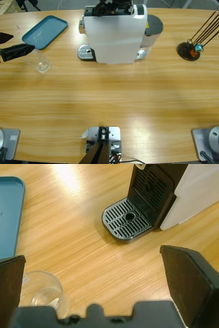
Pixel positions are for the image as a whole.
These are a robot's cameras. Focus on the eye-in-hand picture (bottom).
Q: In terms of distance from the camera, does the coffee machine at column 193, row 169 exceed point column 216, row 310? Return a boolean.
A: true
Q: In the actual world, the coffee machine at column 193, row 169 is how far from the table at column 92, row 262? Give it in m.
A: Taking depth into account, the coffee machine at column 193, row 169 and the table at column 92, row 262 are 0.205 m apart.
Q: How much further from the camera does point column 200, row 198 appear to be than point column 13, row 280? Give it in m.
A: Measured from the camera, point column 200, row 198 sits behind point column 13, row 280 by 0.239 m.
